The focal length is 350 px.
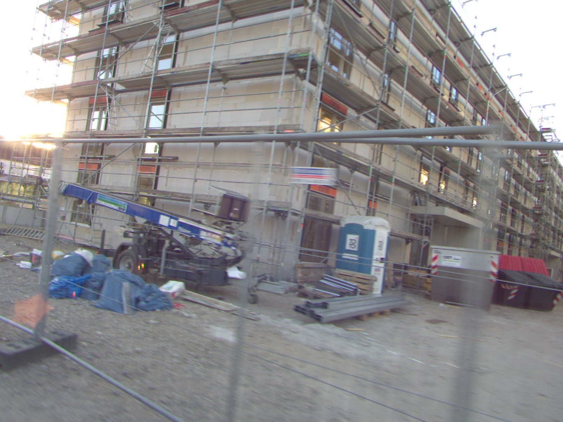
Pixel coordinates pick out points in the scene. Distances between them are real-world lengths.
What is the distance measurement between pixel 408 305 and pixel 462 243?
11.8 metres

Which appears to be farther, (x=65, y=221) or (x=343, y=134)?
(x=65, y=221)

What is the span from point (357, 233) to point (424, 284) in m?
6.33

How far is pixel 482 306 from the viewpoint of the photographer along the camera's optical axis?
35.9ft

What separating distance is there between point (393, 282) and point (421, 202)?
415 cm

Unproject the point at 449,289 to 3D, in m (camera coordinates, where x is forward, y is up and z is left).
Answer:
(11.11, -2.39, -5.26)

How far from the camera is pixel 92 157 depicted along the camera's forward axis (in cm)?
1472

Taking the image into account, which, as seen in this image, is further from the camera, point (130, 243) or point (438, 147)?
point (130, 243)

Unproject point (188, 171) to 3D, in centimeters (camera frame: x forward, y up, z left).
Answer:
(1223, 134, 333)

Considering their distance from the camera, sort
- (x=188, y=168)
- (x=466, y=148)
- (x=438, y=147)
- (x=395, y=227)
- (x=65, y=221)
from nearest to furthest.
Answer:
(x=466, y=148)
(x=438, y=147)
(x=65, y=221)
(x=188, y=168)
(x=395, y=227)

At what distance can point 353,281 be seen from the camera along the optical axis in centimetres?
970

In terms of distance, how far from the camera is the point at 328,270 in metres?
10.3

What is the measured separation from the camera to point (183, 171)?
12.3 m

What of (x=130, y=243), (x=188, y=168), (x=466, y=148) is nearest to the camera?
(x=466, y=148)

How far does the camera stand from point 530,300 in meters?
13.2

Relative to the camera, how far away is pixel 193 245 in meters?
7.81

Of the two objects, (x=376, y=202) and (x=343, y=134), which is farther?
(x=376, y=202)

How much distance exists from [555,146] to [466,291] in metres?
10.7

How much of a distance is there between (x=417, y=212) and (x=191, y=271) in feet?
34.1

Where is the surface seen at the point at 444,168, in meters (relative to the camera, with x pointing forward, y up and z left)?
(17.91, 2.04, -8.16)

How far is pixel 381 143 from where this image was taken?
172cm

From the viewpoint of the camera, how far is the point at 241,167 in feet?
36.7

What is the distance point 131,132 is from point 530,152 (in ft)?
41.4
